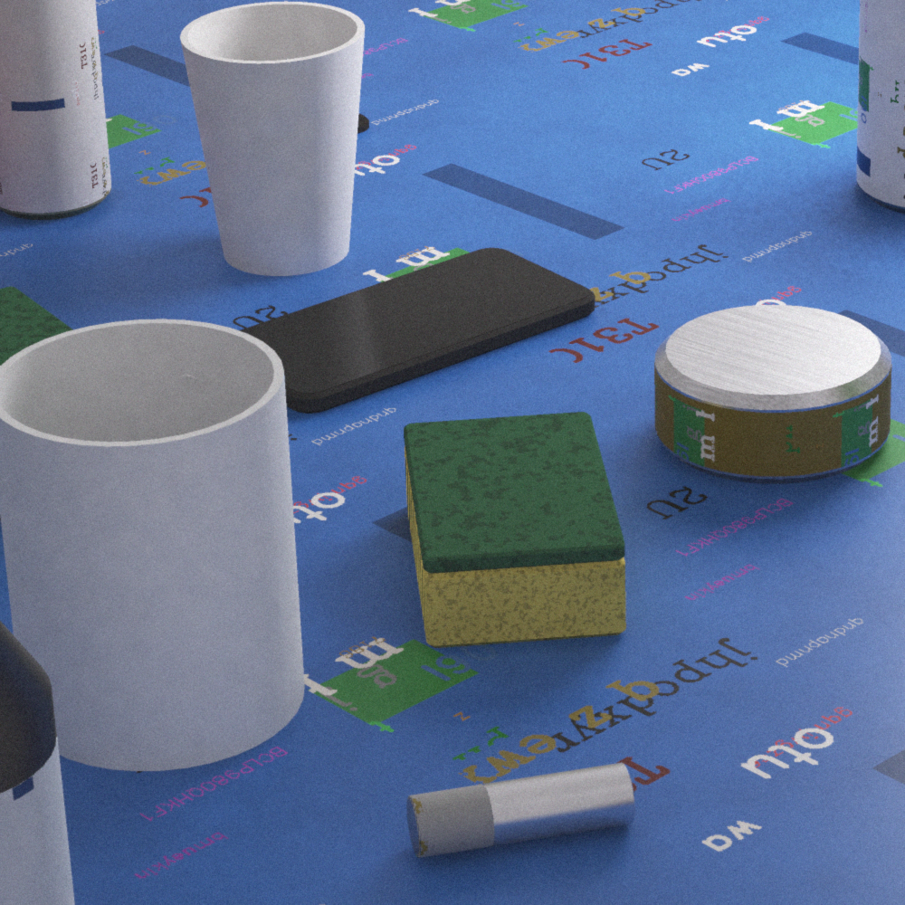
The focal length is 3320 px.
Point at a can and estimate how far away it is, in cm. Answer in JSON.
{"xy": [773, 394], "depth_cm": 116.0}
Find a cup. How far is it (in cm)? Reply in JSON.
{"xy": [278, 129], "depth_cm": 132.0}
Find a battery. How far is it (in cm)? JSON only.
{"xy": [520, 809], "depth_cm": 96.5}
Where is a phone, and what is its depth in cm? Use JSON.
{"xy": [416, 326], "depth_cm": 128.7}
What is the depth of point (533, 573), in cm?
106.8
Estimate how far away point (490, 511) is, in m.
1.090
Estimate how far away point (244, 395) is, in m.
1.044
